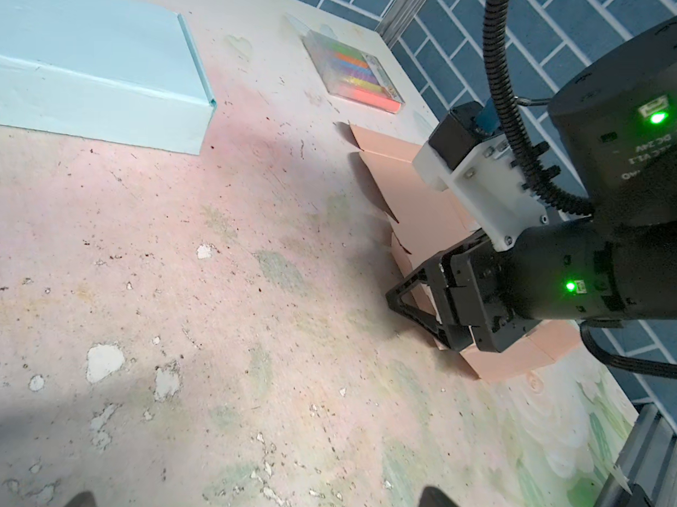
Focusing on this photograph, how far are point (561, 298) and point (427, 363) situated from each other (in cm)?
13.0

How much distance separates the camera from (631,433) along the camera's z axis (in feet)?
1.770

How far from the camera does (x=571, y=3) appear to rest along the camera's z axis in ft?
2.176

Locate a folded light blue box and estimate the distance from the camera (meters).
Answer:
(79, 49), 0.216 meters

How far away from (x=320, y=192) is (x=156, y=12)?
20.0cm

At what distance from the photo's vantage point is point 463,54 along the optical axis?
0.764 meters

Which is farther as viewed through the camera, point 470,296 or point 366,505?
point 470,296

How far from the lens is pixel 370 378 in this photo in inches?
11.50

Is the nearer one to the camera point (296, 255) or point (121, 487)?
point (121, 487)

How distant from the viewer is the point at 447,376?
0.356m

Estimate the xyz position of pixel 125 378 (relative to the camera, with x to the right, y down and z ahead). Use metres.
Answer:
(-0.114, 0.063, 0.173)

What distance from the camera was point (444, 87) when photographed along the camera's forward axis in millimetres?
789

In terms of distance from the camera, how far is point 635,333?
2.089 feet

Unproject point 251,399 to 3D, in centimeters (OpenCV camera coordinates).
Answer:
(-5.5, 8.5, 21.6)

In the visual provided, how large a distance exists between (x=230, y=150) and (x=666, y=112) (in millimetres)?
267

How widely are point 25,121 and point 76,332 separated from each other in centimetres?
13.8

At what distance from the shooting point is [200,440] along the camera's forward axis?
0.601 ft

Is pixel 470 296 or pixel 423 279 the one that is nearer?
pixel 470 296
